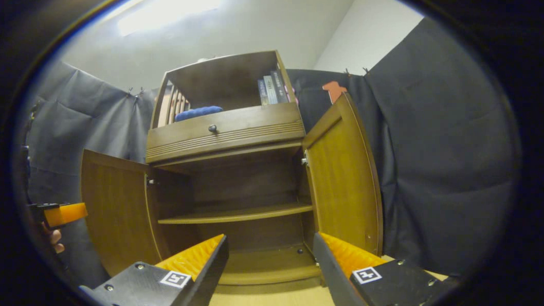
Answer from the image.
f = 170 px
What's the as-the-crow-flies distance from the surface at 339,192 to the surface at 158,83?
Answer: 2907 mm.
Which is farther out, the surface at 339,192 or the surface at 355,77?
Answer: The surface at 355,77.
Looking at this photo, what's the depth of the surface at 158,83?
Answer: 1956 mm.
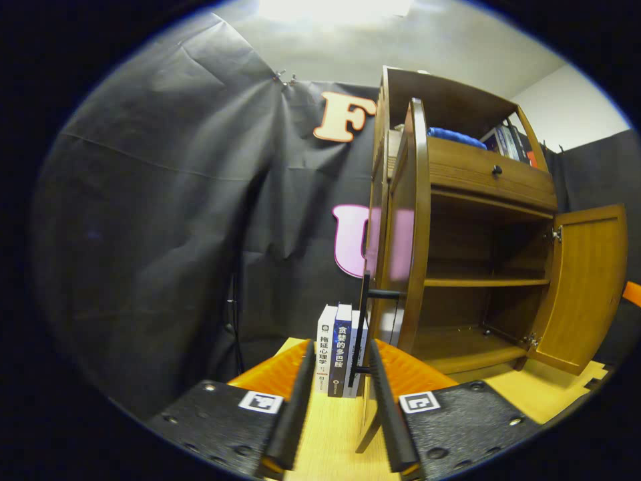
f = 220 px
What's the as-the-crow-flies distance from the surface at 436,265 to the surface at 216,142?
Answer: 830 mm.
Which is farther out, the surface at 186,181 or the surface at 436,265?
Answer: The surface at 436,265.
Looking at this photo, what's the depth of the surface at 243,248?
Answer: 641 mm.
